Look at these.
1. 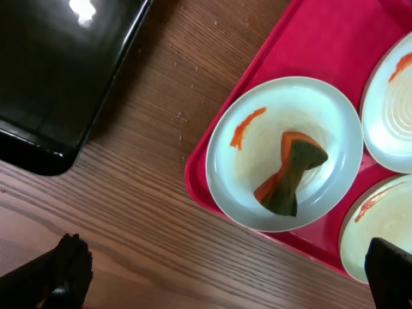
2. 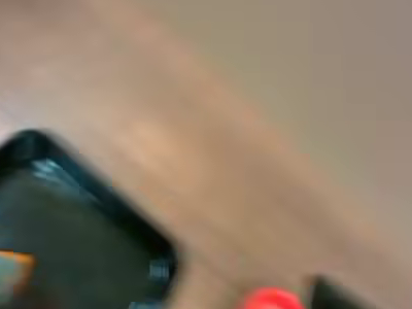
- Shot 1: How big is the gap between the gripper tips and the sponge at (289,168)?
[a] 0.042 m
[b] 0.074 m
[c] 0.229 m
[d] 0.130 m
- c
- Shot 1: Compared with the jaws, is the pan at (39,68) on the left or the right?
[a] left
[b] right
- a
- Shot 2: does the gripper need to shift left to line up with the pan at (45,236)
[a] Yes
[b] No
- a
